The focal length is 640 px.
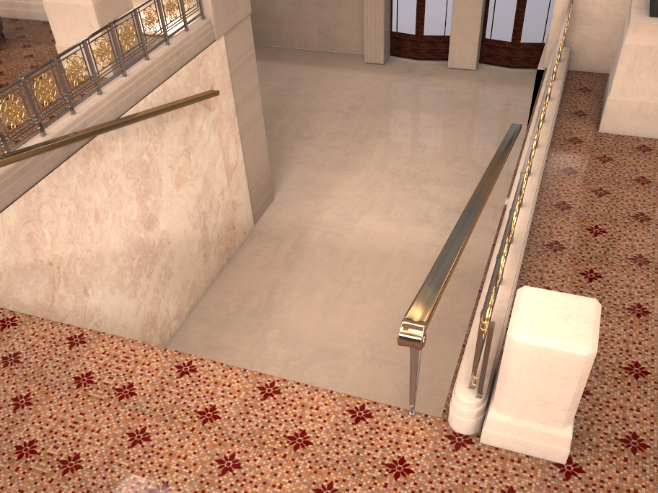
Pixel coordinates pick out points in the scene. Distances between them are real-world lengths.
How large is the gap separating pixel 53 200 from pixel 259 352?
319cm

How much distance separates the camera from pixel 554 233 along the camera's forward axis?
479cm

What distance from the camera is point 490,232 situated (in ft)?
32.2

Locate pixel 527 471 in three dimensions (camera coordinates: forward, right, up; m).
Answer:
(3.18, 1.03, -1.16)

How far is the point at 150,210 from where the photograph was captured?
7.47 meters

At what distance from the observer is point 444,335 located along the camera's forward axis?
26.6ft

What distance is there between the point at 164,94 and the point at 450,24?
29.3 feet

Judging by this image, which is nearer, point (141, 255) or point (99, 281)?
point (99, 281)

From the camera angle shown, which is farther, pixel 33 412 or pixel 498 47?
pixel 498 47

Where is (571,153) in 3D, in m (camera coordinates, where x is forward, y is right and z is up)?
(5.69, 2.11, 0.80)

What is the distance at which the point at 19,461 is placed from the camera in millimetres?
3382

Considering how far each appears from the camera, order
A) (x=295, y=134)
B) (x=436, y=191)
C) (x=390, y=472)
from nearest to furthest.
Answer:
(x=390, y=472)
(x=436, y=191)
(x=295, y=134)

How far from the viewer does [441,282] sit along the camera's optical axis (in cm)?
338

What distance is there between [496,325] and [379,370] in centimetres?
416

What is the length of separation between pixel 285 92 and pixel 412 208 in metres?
5.16

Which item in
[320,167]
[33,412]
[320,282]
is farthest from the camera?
[320,167]

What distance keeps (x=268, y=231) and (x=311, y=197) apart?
1.13 metres

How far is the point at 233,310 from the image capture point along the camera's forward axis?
8709 mm

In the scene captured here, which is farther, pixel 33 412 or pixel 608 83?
pixel 608 83

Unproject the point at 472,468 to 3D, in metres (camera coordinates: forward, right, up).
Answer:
(3.21, 0.75, -1.16)

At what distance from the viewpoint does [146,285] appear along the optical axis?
7608 millimetres

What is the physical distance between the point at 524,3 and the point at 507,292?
11400 mm

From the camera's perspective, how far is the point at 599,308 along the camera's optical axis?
2.99m
